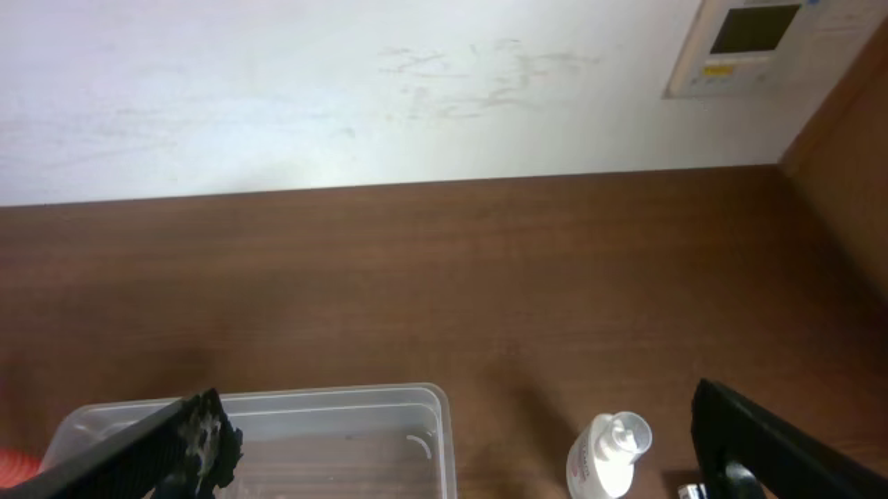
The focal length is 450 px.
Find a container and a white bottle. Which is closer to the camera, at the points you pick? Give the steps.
Container: pixel (355, 441), depth ≈ 44.6 cm
White bottle: pixel (612, 444), depth ≈ 32.1 cm
Comparison: 32.1 < 44.6
Answer: white bottle
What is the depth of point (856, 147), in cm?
57.8
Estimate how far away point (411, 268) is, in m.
0.578
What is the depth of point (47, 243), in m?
0.611
